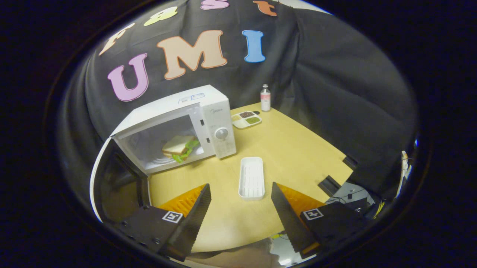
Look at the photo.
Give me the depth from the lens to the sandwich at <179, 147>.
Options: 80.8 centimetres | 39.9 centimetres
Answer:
39.9 centimetres
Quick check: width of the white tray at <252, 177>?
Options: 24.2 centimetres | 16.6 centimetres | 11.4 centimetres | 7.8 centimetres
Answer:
7.8 centimetres
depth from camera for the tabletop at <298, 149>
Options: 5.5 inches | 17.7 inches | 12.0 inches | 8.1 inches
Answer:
17.7 inches
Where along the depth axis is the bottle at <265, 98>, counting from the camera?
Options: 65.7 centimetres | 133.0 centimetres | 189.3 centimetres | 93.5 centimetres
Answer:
65.7 centimetres
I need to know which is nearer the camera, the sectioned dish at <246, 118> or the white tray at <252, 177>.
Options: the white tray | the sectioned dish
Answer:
the white tray
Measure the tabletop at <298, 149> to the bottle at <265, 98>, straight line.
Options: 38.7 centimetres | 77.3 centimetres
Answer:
38.7 centimetres
